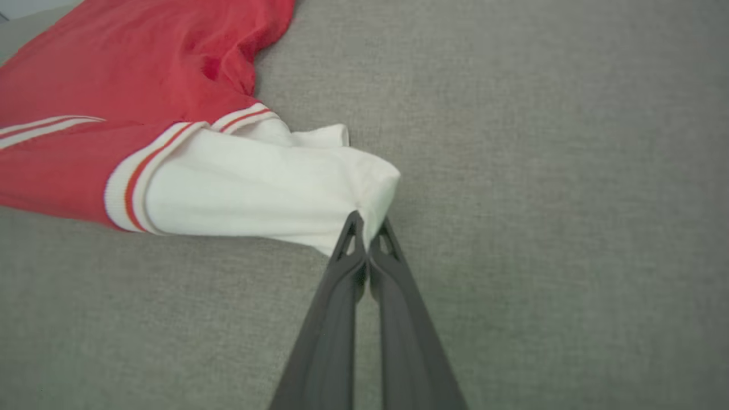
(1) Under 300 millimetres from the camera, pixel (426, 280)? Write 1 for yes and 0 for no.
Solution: 1
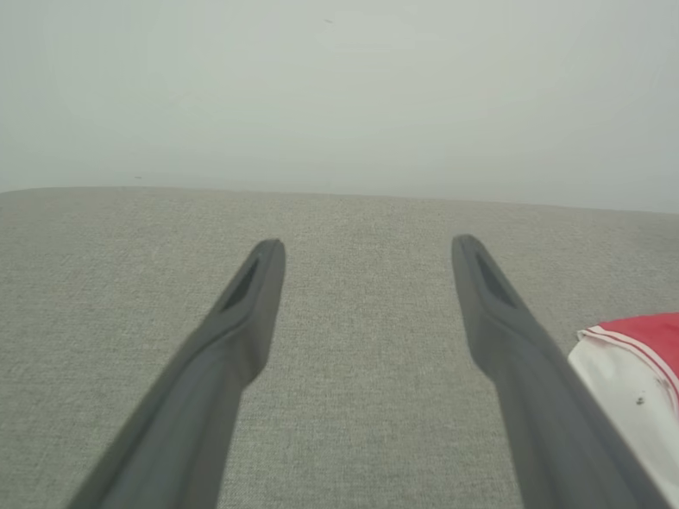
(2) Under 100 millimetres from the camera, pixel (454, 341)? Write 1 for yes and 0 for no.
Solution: 0
